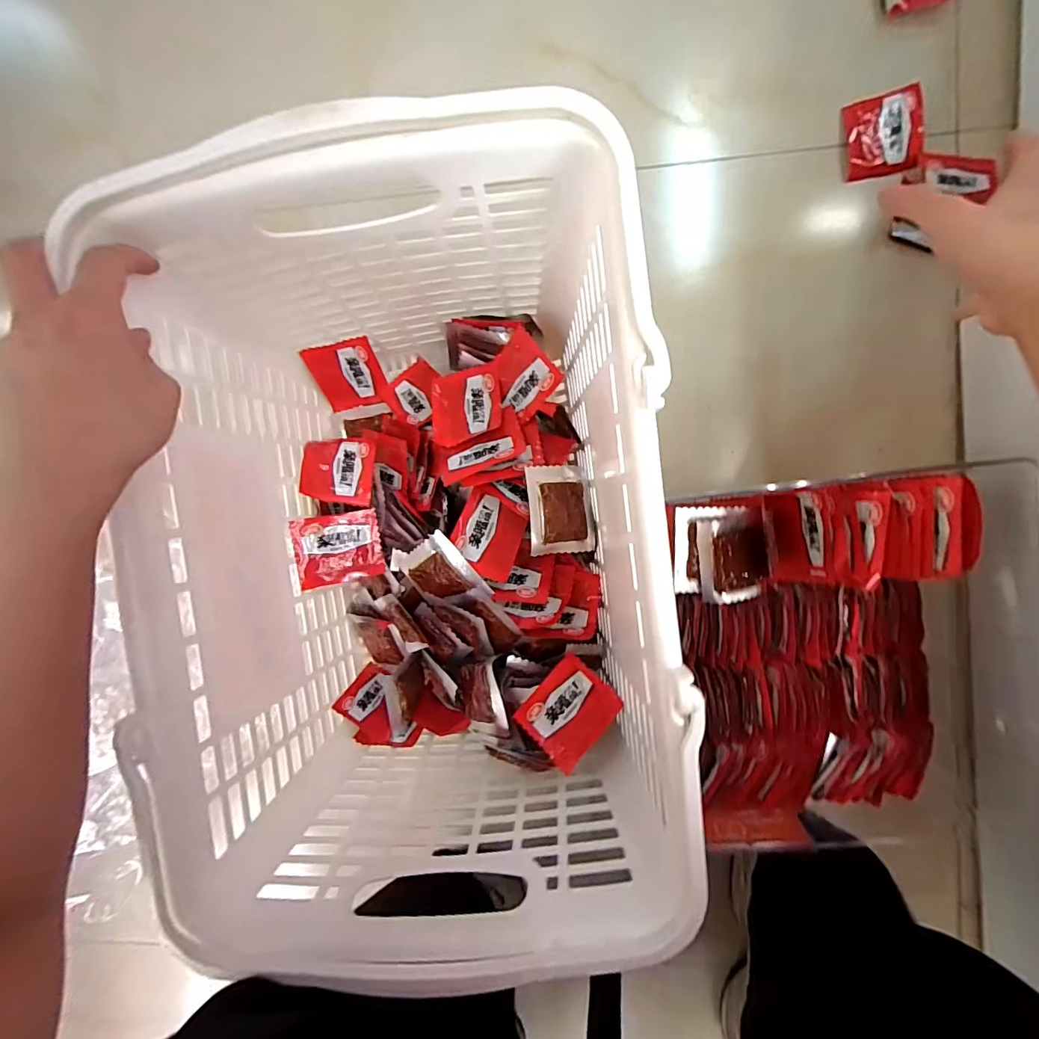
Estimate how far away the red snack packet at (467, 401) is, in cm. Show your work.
Edges: (465, 369), (465, 443)
Physical size: about 6.4 cm
Size in pixels = 443 - 369 = 74 px
Focal length: about 470 px
Depth = focal length * physical size / size in pixels = 470 * 6.4 / 74 = 40.6 cm
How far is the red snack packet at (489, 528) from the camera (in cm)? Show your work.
Edges: (509, 500), (475, 572)
Physical size: about 6.6 cm
Size in pixels = sqrt((509 - 475)^2 + (572 - 500)^2) = 80 px
Depth = focal length * physical size / size in pixels = 470 * 6.6 / 80 = 38.8 cm
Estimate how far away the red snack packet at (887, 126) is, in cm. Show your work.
Edges: (918, 82), (846, 181)
Physical size: about 11.0 cm
Size in pixels = sqrt((918 - 846)^2 + (181 - 82)^2) = 122 px
Depth = focal length * physical size / size in pixels = 470 * 11.0 / 122 = 42.4 cm
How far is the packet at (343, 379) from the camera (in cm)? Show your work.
Edges: (313, 381), (381, 366)
Physical size: about 6.5 cm
Size in pixels = sqrt((381 - 313)^2 + (381 - 366)^2) = 70 px
Depth = focal length * physical size / size in pixels = 470 * 6.5 / 70 = 43.6 cm
